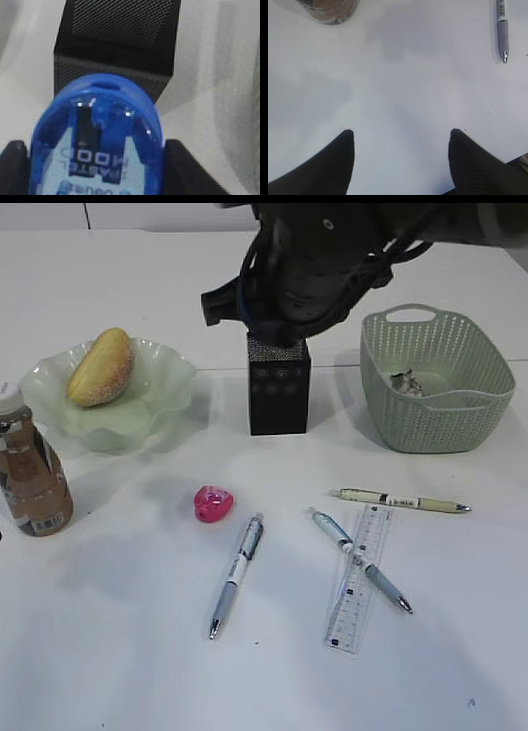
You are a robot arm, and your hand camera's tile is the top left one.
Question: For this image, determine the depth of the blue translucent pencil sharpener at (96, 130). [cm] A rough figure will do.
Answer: ~11 cm.

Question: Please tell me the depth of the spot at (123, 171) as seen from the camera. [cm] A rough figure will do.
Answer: ~11 cm.

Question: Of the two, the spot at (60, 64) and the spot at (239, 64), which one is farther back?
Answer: The spot at (239, 64).

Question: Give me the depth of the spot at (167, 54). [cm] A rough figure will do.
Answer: ~27 cm.

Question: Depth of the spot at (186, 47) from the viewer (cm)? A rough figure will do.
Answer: ~38 cm.

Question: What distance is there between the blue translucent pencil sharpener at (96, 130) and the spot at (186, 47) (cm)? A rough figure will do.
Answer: ~28 cm.

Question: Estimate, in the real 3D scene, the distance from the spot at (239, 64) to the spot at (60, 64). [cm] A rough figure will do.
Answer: ~19 cm.

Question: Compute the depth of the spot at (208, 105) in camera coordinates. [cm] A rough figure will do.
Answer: ~36 cm.

